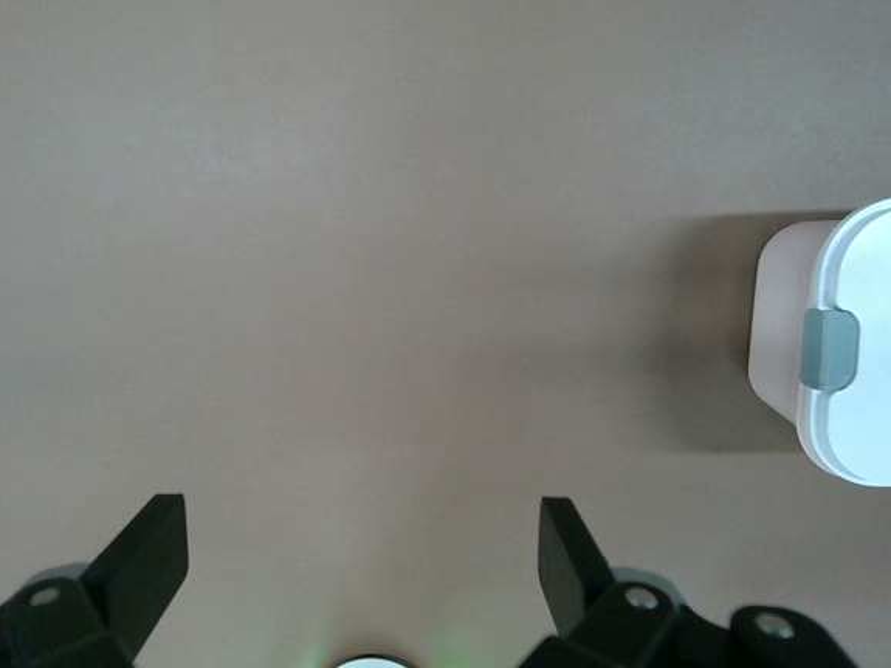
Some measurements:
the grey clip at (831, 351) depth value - 47 centimetres
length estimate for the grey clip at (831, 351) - 7 centimetres
